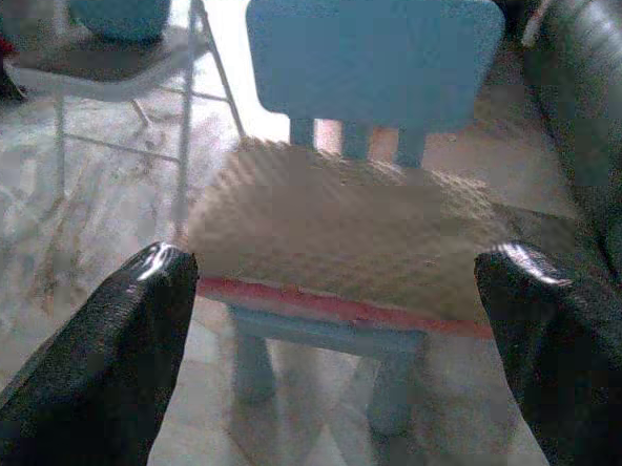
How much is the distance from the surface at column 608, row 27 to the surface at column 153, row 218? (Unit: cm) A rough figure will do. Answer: 127 centimetres
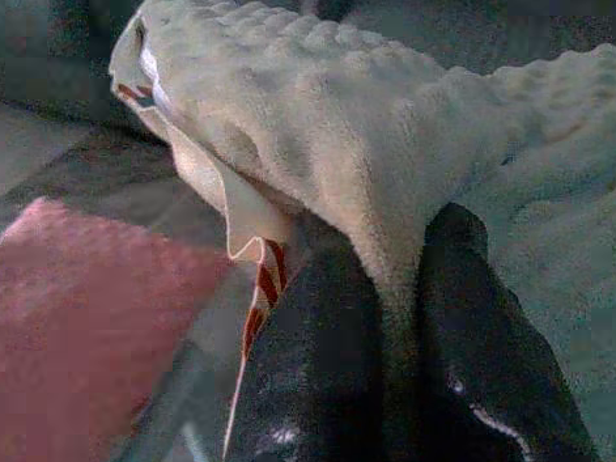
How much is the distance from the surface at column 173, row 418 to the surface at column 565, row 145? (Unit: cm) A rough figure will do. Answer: 48 centimetres
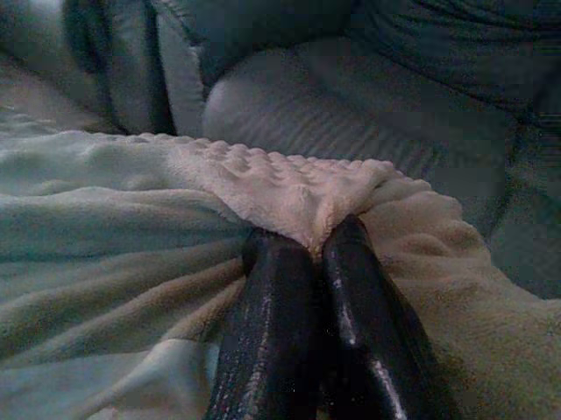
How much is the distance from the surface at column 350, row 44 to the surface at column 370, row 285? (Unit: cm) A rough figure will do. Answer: 97 centimetres
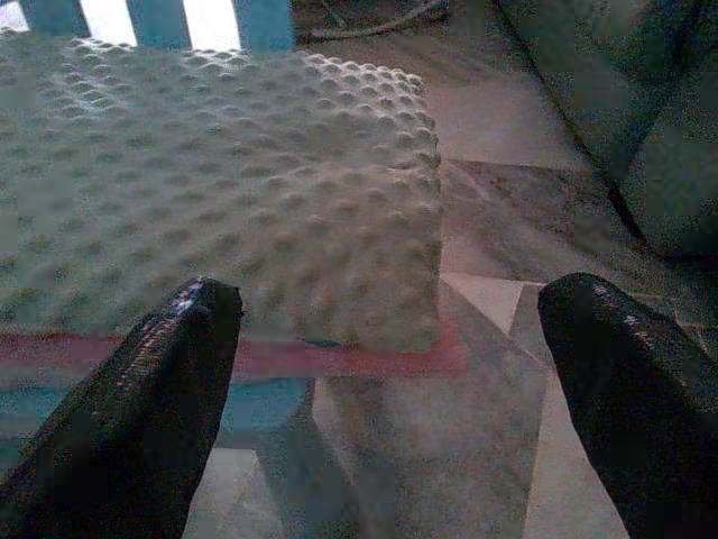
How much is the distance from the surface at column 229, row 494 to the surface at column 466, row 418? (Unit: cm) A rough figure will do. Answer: 30 centimetres
